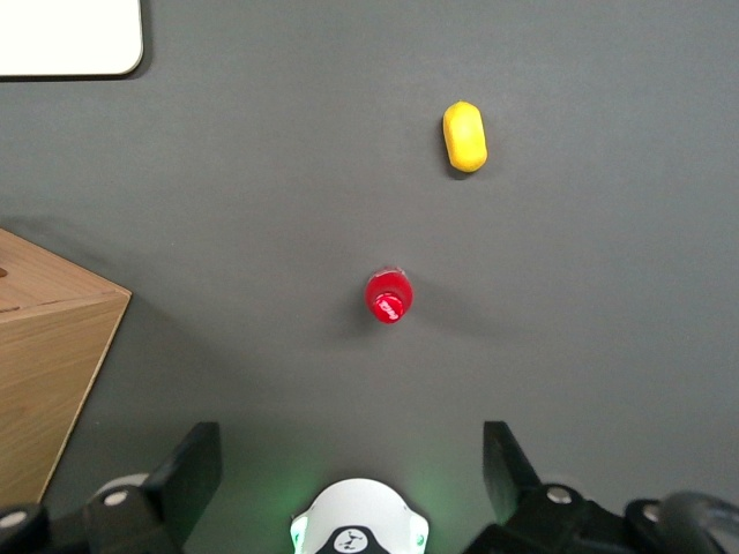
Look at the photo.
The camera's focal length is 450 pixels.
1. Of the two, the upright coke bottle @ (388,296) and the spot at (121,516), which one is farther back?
upright coke bottle @ (388,296)
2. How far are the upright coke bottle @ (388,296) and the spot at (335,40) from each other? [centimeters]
35.1
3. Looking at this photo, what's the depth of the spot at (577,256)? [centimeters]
57.8
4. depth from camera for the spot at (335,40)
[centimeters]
55.2
